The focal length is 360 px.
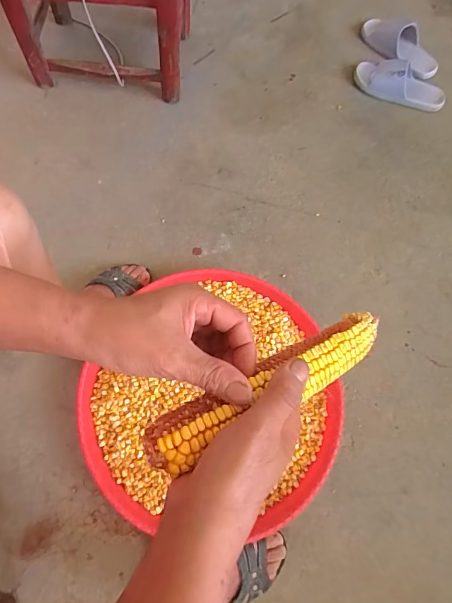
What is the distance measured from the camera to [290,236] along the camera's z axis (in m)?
0.847

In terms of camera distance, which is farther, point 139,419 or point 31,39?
point 31,39

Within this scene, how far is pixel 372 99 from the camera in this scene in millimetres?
1005

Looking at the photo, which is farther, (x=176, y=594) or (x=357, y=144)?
(x=357, y=144)

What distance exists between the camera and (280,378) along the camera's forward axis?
0.245 metres

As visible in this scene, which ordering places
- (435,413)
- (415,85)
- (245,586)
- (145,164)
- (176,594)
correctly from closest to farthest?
1. (176,594)
2. (245,586)
3. (435,413)
4. (145,164)
5. (415,85)

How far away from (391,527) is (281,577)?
209mm

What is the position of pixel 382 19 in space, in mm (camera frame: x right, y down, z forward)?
(467, -843, 1068)

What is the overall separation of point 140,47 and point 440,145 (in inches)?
34.53

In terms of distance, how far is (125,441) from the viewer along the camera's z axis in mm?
642

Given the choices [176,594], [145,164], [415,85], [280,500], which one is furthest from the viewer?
[415,85]

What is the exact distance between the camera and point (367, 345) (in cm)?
29.3

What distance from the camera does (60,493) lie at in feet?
2.109

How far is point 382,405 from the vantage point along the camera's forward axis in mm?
734

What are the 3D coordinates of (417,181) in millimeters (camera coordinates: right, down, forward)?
(477, -303, 917)

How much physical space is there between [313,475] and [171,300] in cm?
52.6

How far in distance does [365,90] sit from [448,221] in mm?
432

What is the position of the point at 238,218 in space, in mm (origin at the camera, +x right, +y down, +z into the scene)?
(29, -197, 847)

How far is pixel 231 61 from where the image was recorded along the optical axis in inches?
40.18

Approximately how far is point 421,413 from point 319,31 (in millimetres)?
1083

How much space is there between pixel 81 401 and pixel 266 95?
2.944 ft

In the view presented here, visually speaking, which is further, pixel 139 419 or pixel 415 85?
pixel 415 85

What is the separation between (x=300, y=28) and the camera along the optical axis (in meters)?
1.070
